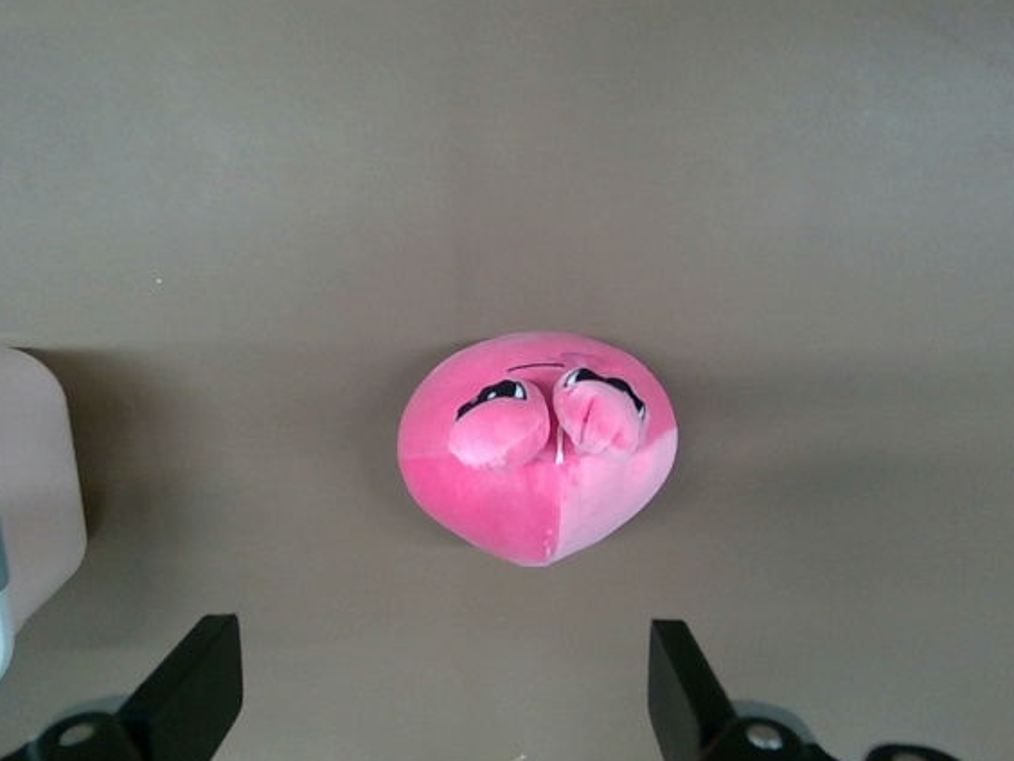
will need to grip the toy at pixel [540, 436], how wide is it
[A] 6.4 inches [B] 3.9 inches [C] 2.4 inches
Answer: [A] 6.4 inches
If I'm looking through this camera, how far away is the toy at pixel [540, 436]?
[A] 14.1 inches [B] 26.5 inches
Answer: [A] 14.1 inches
